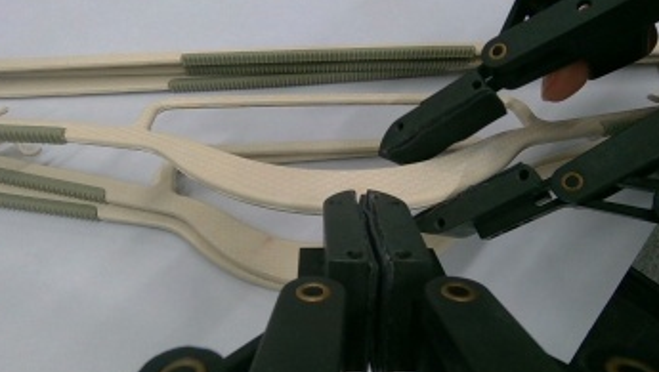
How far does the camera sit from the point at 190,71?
21.8cm

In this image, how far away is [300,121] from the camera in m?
0.21

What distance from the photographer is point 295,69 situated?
0.727 feet

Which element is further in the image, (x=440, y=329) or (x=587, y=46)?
(x=587, y=46)

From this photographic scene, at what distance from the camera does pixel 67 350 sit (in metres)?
0.16

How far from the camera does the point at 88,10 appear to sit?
0.25 metres

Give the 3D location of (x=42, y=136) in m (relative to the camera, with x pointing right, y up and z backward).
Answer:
(-0.105, 0.018, -0.148)

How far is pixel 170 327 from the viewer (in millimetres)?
163

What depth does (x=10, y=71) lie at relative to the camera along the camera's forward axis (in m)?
0.22

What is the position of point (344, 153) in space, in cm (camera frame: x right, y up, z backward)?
(0.7, 1.6, -20.3)

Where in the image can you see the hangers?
(230, 178)

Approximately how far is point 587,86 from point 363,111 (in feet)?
0.41

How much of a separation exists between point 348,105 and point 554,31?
111 millimetres

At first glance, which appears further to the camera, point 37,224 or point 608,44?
point 37,224

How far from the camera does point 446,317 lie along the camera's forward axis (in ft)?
0.21

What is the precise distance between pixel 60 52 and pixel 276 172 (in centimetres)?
19.5

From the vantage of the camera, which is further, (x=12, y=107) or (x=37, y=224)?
(x=12, y=107)

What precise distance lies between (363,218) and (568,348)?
0.415 ft
